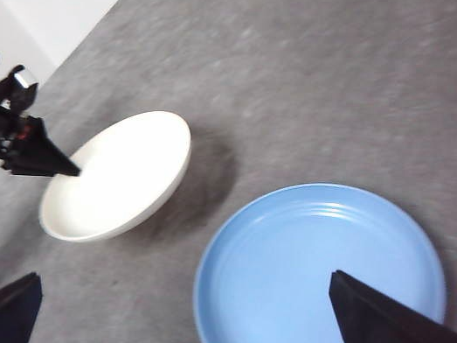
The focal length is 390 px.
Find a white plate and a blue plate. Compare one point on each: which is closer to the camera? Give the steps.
White plate: at (132, 164), depth ≈ 50.3 cm
Blue plate: at (266, 324), depth ≈ 34.2 cm
Depths: 34.2 < 50.3
Closer to the camera: blue plate
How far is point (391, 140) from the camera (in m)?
0.398
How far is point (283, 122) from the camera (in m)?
0.476
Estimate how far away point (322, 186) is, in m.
0.373
